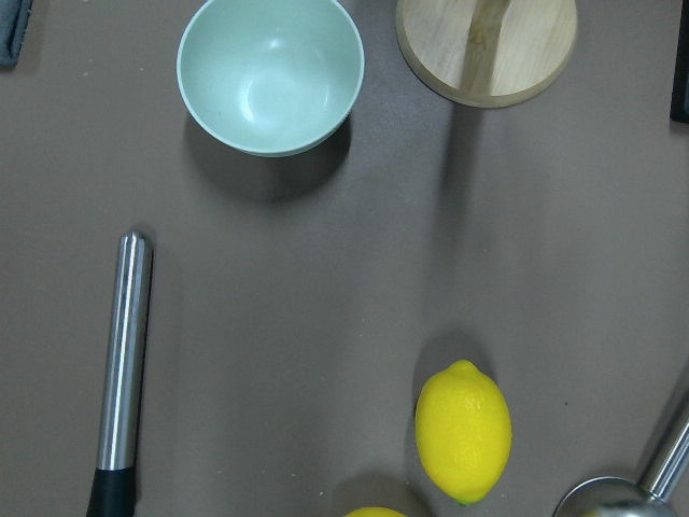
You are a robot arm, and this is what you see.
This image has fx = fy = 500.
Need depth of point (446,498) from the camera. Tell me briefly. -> Roughly 0.37m from the viewpoint.
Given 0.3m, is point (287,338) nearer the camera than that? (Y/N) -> N
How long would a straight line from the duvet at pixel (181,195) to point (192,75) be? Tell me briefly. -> This photo doesn't show any duvet.
